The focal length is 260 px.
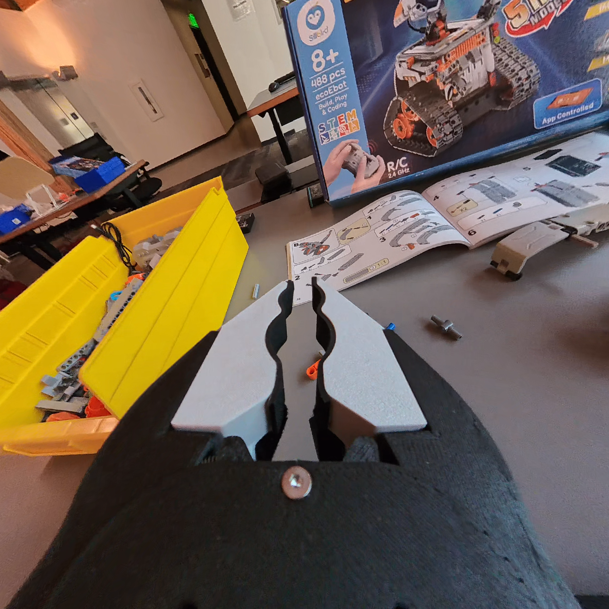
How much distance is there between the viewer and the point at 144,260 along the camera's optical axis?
37.5cm

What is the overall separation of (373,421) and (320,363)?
0.02 meters

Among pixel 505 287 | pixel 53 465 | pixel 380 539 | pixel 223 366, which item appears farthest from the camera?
pixel 53 465

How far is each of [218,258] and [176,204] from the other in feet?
0.41

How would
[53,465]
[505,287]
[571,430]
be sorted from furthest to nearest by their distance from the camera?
[53,465]
[505,287]
[571,430]

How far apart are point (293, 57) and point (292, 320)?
314 mm

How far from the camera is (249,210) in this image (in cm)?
49.6

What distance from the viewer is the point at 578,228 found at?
18.1cm

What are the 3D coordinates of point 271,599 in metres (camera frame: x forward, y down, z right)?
(0.038, 0.043, -0.005)

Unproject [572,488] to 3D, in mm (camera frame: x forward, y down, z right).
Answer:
(117, 84, 123)

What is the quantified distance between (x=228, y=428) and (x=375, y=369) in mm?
45

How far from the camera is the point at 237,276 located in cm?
33.8

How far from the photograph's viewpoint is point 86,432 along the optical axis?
0.18 m

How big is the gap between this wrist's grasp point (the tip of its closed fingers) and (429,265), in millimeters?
148

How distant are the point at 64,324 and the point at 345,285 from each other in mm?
336

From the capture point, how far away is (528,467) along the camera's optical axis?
127mm

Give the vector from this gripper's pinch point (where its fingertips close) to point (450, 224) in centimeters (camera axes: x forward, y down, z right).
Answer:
(10.9, -6.7, 15.0)

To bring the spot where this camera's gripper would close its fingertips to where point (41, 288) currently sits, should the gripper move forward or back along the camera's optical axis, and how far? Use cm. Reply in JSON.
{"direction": "forward", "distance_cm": 14.3}

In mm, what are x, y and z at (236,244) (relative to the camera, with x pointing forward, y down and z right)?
(348, -81, -93)

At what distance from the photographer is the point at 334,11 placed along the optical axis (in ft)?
0.93

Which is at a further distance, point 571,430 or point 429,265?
point 429,265

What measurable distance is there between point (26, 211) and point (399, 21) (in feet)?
9.19

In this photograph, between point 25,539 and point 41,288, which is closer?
point 25,539

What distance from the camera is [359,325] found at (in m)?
0.10

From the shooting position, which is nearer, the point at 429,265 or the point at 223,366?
the point at 223,366

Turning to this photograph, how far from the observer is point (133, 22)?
4.78 meters

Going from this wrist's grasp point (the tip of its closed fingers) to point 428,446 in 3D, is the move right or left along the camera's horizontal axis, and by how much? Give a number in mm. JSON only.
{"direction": "right", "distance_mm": 29}
